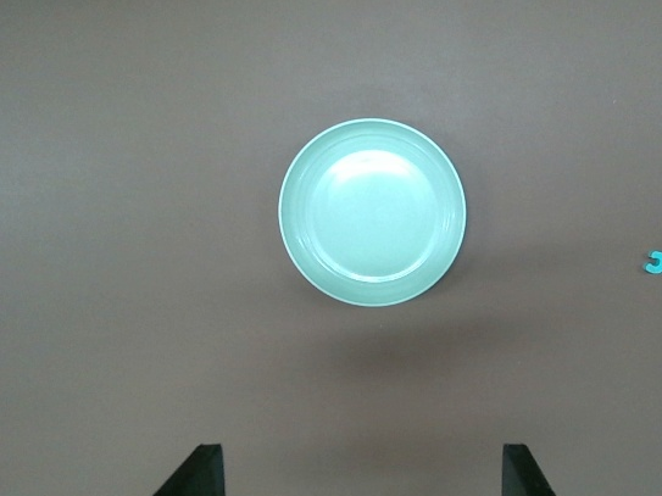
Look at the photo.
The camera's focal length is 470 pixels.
[INFO] Own-frame vertical end effector shift toward the mint green plate at <372, 202>: up
[INFO] gripper advance to level with the mint green plate at <372, 202>: 0.357 m
